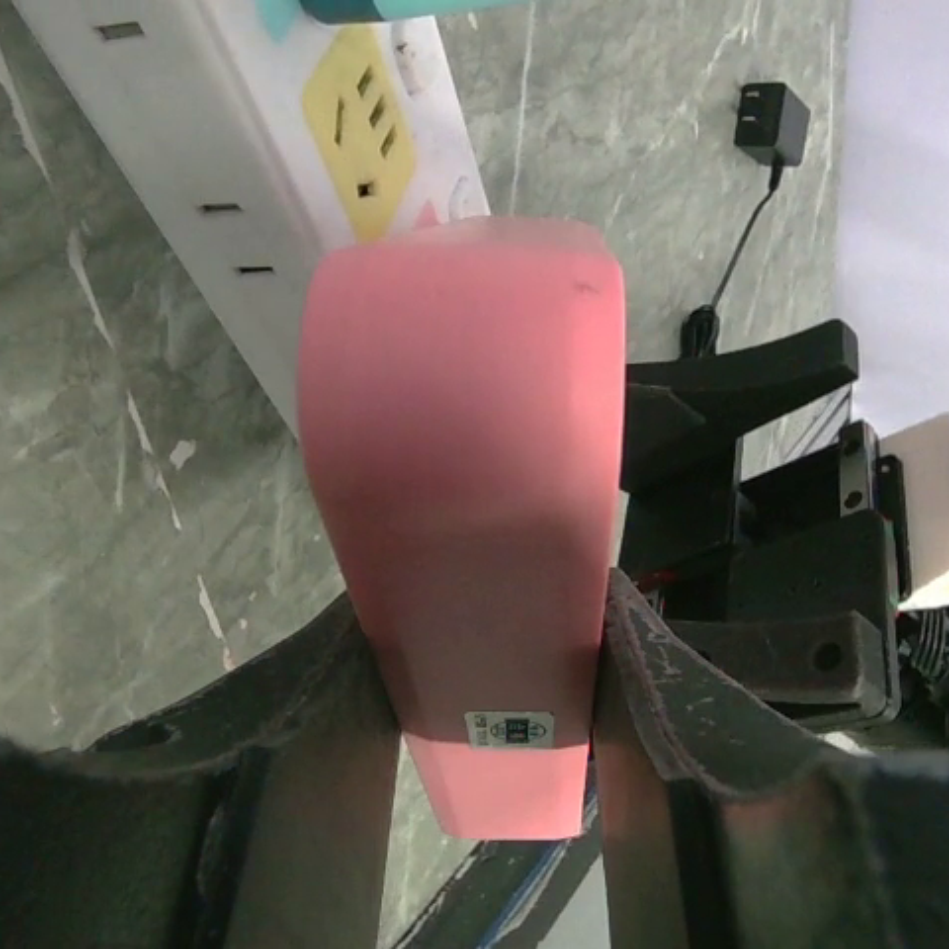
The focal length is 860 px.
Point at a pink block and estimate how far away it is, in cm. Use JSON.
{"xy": [467, 315], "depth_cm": 8.4}
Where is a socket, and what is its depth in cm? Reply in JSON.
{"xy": [350, 97], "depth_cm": 17.9}
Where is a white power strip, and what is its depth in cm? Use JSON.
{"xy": [275, 119], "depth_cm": 16.4}
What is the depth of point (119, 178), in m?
0.20
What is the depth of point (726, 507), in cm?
27.9
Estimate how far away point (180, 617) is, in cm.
24.6
